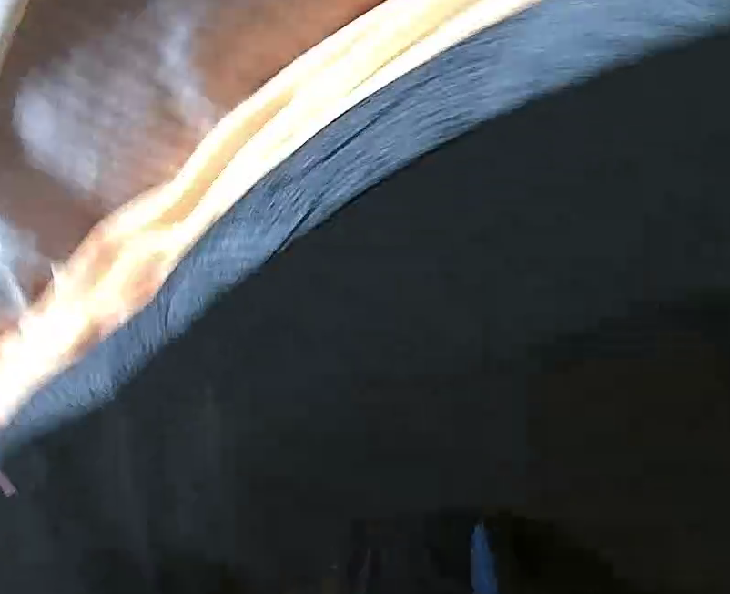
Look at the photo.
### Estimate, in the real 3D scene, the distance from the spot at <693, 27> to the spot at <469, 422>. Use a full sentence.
The spot at <469, 422> lies at a distance from the spot at <693, 27> of about 126 mm.

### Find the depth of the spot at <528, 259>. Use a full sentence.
In this image, the depth of the spot at <528, 259> is roughly 137 mm.

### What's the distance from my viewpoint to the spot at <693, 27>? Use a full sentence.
From where the picture was taken, the spot at <693, 27> is about 123 mm away.

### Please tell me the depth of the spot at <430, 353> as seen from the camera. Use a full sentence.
Seen from the camera, the spot at <430, 353> lies at a depth of 145 mm.

